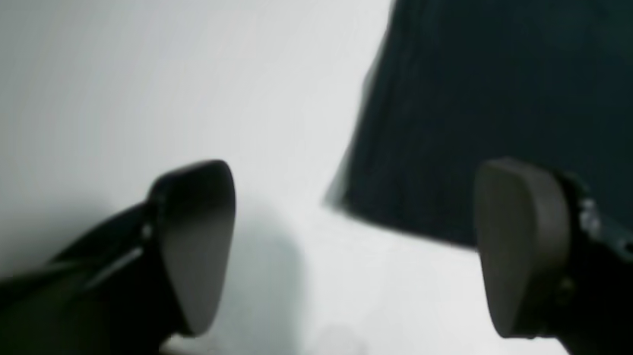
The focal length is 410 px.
depth at pixel x=434, y=1: 30 cm
camera proximity pixel x=317, y=207 vs pixel x=234, y=78: pixel x=317, y=207
camera range to pixel x=272, y=325: 16 cm
depth to pixel x=313, y=17: 28 cm
